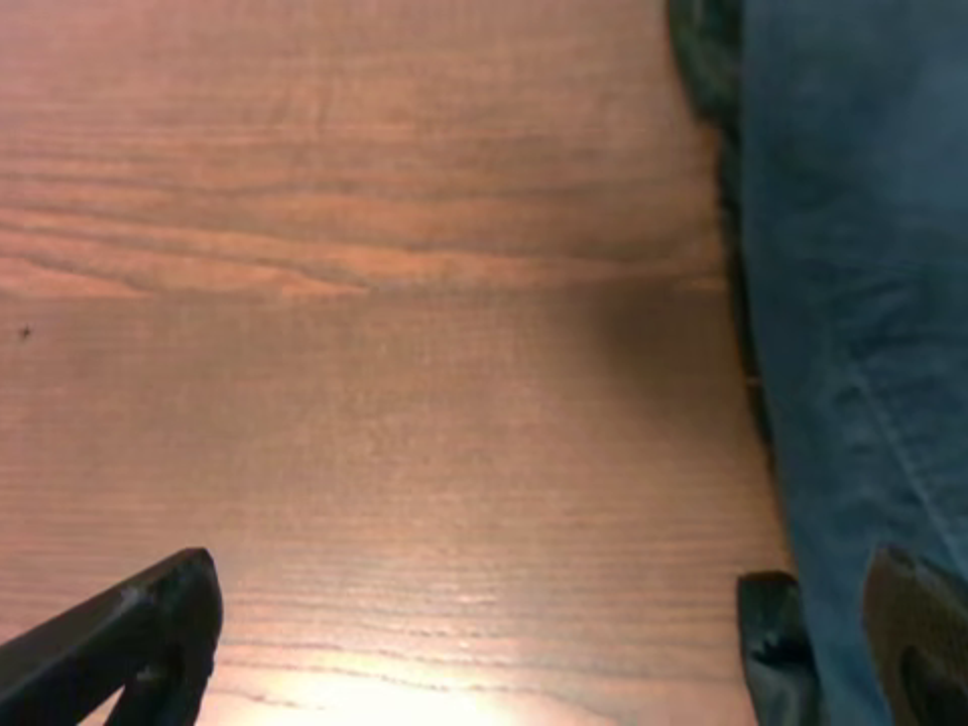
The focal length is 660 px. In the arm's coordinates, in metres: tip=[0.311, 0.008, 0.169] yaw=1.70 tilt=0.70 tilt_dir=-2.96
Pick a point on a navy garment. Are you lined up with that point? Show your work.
Navy garment: pixel (964, 124)
Going straight down, the gripper lands at: (554, 561)
Gap right in the picture ≈ 0.178 m
Gap up in the picture ≈ 0.183 m
Picture right, in the arm's axes = (cos(yaw), sin(yaw)) = (cos(1.70), sin(1.70)) = (-0.129, 0.992)
Picture up, in the arm's axes = (-sin(yaw), cos(yaw)) = (-0.992, -0.129)
Move = gap right * picture right + gap up * picture up = 0.178 * (-0.129, 0.992) + 0.183 * (-0.992, -0.129) = (-0.204, 0.153) m
Target = tip + move = (0.311, 0.008) + (-0.204, 0.153) = (0.107, 0.161) m
Distance to move = sqrt((-0.204)^2 + 0.153^2) = 0.255 m
Lined up (within 0.02 m)? 0.255 >= 0.02, so no
